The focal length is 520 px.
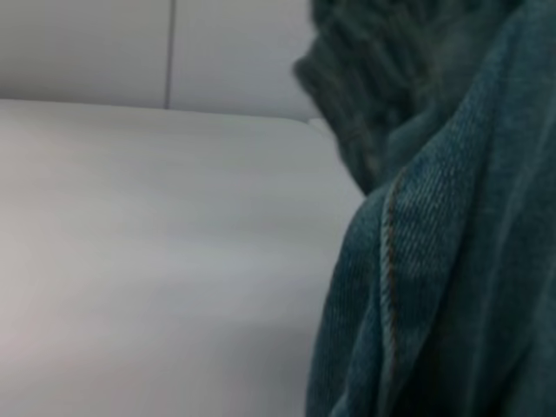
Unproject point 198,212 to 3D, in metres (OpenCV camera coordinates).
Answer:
(-0.068, 0.002, 0.419)

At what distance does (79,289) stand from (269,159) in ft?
1.034

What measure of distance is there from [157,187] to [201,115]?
0.888 feet

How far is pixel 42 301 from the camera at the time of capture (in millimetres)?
282

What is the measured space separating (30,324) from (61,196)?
15.6 centimetres

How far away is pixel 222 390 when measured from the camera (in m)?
0.246

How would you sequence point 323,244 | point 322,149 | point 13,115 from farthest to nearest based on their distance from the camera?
point 322,149
point 13,115
point 323,244

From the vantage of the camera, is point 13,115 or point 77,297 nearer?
point 77,297

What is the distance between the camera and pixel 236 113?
2.410ft

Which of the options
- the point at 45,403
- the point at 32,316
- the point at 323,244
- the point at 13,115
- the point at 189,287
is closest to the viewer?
the point at 45,403

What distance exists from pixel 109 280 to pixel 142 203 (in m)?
0.114

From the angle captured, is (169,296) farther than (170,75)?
No

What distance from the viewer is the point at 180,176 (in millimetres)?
483

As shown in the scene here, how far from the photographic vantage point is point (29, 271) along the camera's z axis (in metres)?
0.305

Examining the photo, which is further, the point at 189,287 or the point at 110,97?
the point at 110,97

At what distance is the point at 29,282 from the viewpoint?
0.295 meters

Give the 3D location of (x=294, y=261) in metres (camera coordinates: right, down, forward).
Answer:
(0.008, 0.037, 0.373)

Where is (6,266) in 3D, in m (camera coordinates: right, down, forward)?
(-0.159, 0.032, 0.306)

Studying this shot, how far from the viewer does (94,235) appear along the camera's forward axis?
356 mm

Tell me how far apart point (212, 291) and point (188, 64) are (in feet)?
1.413

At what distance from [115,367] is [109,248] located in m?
0.113

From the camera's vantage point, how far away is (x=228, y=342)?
278 millimetres

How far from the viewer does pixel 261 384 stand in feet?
0.836
